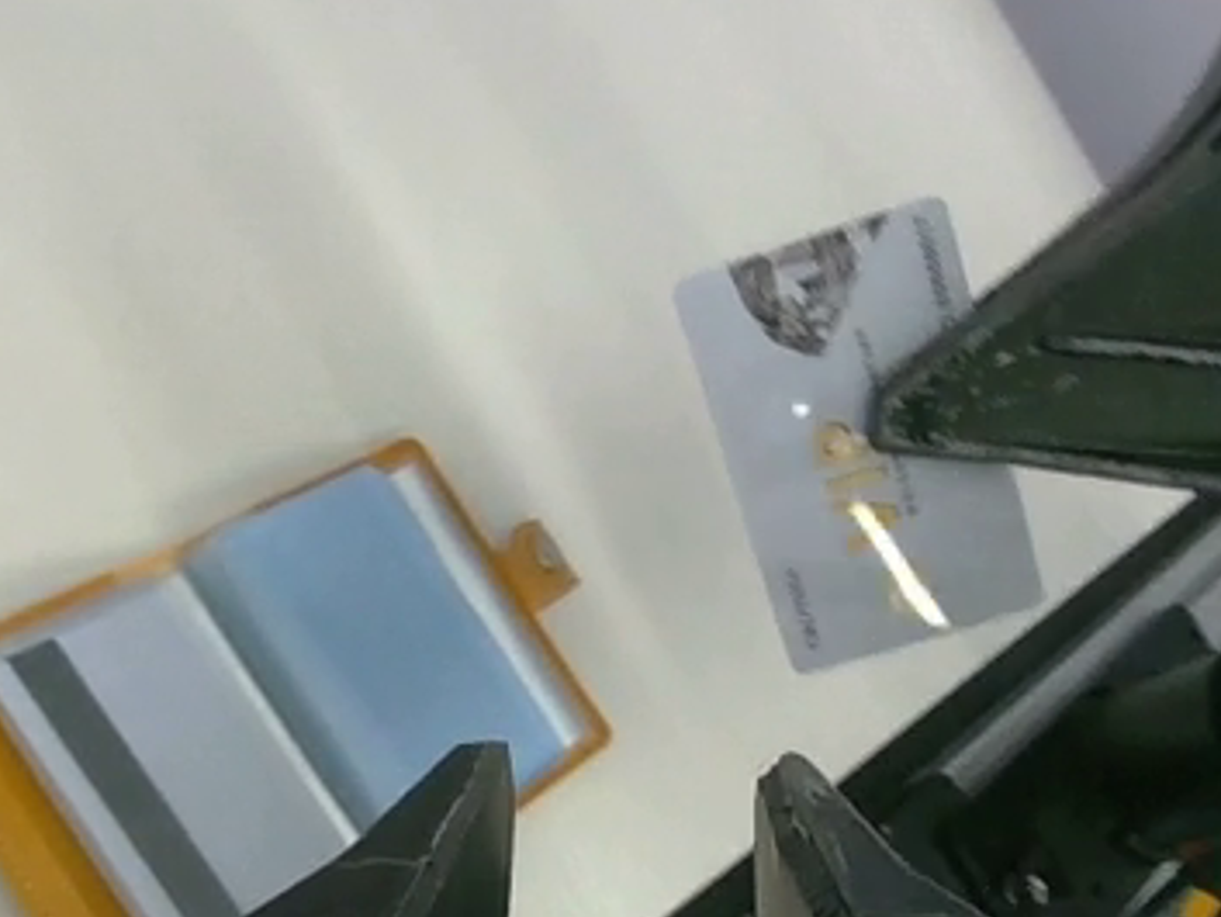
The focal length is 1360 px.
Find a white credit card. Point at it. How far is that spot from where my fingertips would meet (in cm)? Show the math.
Where the fingertips would meet: pixel (624, 789), depth ≈ 14.9 cm
White credit card: pixel (824, 493), depth ≈ 26.8 cm
Forward = object depth - fingertip depth = 26.8 - 14.9 = 11.9 cm
Right of the fingertips ≈ 4.0 cm
Down from the fingertips ≈ -4.3 cm
Distance = √(forward² + right² + down²) = √(11.9² + 4.0² + (-4.3)²) = 13.3 cm
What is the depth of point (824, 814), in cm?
12.0
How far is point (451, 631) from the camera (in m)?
0.36
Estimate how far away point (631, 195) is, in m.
0.47
